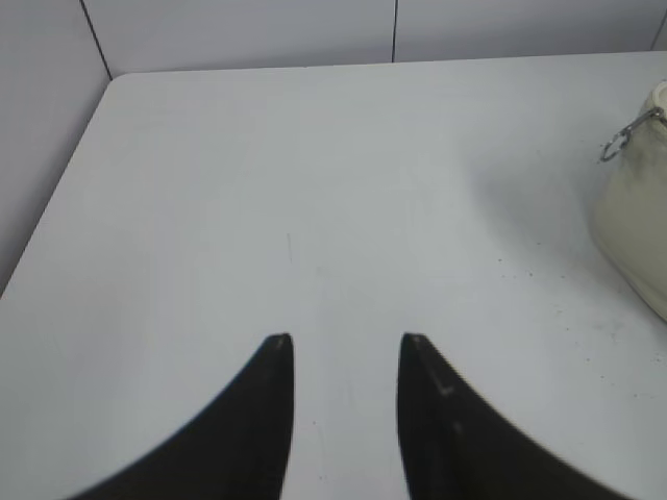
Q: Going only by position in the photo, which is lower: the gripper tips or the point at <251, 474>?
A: In the photo, the point at <251, 474> appears lower than the gripper tips.
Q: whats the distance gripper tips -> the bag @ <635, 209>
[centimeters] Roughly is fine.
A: About 37 cm from the bag @ <635, 209>.
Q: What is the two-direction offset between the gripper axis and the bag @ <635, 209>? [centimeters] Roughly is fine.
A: Shift 23 cm right and 5 cm down.
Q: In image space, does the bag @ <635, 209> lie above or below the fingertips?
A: In the camera image, the bag @ <635, 209> is above the fingertips.
